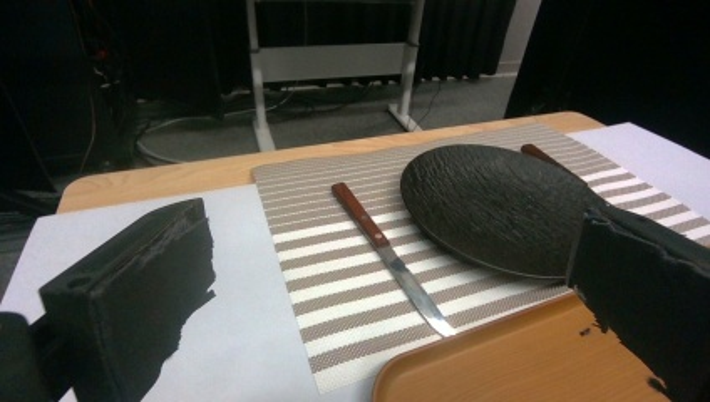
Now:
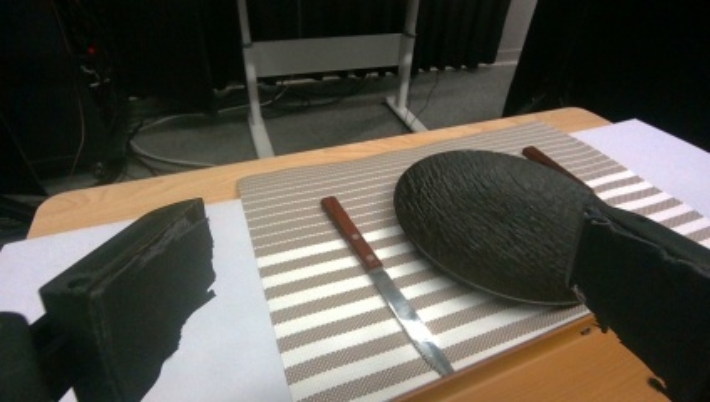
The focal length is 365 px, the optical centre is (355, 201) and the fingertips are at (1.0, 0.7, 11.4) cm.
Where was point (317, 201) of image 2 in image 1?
[328, 187]
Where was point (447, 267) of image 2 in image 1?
[452, 245]
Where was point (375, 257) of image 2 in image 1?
[383, 236]
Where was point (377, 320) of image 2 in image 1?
[385, 291]
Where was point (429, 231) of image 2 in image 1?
[433, 215]
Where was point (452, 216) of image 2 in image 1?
[455, 203]
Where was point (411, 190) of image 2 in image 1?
[416, 178]
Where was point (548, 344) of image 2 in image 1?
[544, 311]
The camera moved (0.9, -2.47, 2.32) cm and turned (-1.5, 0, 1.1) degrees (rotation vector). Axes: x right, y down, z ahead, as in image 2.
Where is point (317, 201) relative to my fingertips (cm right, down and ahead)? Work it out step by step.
In image 1: (328, 187)
Lens distortion: small
Without the rotation = (328, 187) rotated by (1.5, 0, -1.1) degrees = (328, 178)
Disparity in y = 178 - 201 = -23 px
Pixels from centre = 178 - 201 = -23 px
Depth = (focal length × move down - pixels from centre × move ahead) / disparity = (365 × (-2.47) - (-23) × 2.32) / (-23) = (-901.55 - (-53.36)) / (-23) = -848.19 / (-23) = 36.9 cm
Right of the camera = (x - centre x) × depth / focal length = (317 - 355) × 36.9 / 365 = -3.8 cm
Down from the camera = (y - centre y) × depth / focal length = (201 - 201) × 36.9 / 365 = 0.0 cm
From the fingertips = (right, down, depth) - fingertips = (-3.8, 0.0, 36.9) - (1.0, 0.7, 11.4) = (-4.8, -0.7, 25.5) cm
Between the fingers? no
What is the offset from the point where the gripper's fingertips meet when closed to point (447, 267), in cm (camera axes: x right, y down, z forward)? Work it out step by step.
In image 1: (452, 245)
Lens distortion: small
Without the rotation = (452, 245) rotated by (1.5, 0, -1.1) degrees = (452, 233)
Disparity in y = 233 - 267 = -34 px
Pixels from centre = 233 - 201 = 32 px
Depth = (focal length × move down - pixels from centre × move ahead) / disparity = (365 × (-2.47) - 32 × 2.32) / (-34) = (-901.55 - 74.24) / (-34) = -975.79 / (-34) = 28.7 cm
Right of the camera = (x - centre x) × depth / focal length = (447 - 355) × 28.7 / 365 = 7.2 cm
Down from the camera = (y - centre y) × depth / focal length = (267 - 201) × 28.7 / 365 = 5.2 cm
From the fingertips = (right, down, depth) - fingertips = (7.2, 5.2, 28.7) - (1.0, 0.7, 11.4) = (6.2, 4.5, 17.3) cm
Between the fingers? no
